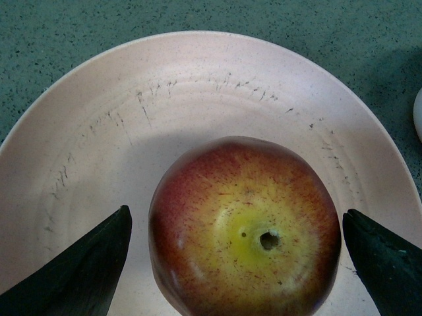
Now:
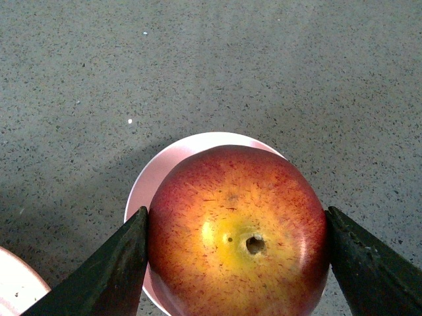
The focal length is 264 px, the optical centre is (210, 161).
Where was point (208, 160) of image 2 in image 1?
moved
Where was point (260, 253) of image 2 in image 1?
moved
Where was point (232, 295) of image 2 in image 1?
moved
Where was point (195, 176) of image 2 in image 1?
moved
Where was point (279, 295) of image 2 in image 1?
moved
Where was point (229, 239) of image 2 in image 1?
moved
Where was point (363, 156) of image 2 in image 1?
out of view
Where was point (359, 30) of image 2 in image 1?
out of view
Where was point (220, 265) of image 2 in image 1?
moved
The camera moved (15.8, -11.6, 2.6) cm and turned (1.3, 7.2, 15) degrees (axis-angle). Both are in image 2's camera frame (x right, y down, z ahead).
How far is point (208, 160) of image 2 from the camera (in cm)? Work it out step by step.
In image 1: it moved, so can't triangulate
Estimated depth ≈ 9.4 cm
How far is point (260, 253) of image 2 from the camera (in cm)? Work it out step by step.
In image 1: it moved, so can't triangulate
Estimated depth ≈ 8.2 cm
